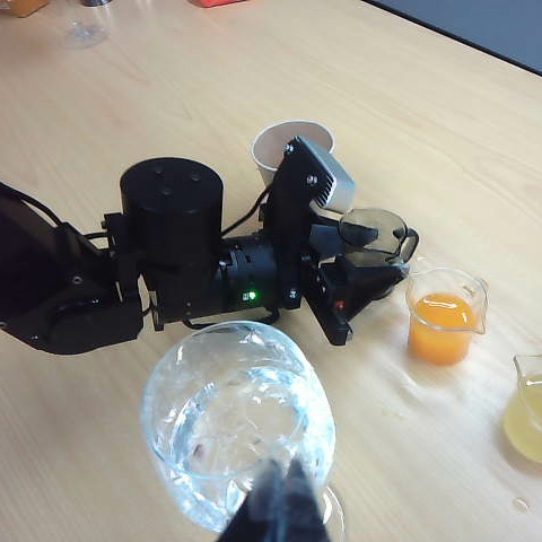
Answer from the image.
**Question:** Robot self-check: advance 30 cm in gripper direction; still short of the beige paper cup at (269, 151)? True or false?
**Answer:** True

**Question:** How far does the TCP still need to travel forward to reach the level of the measuring cup at (376, 236)?
**Answer:** 32.5 cm

**Question:** from the fingertips, is the goblet under 30 cm away
True or false?
**Answer:** True

**Question:** Does the direction the gripper faces take it within 5 cm of the beige paper cup at (269, 151)? True or false?
**Answer:** False

**Question:** Does the measuring cup at (376, 236) lie on the left-hand or right-hand side of the gripper?
**Answer:** Right

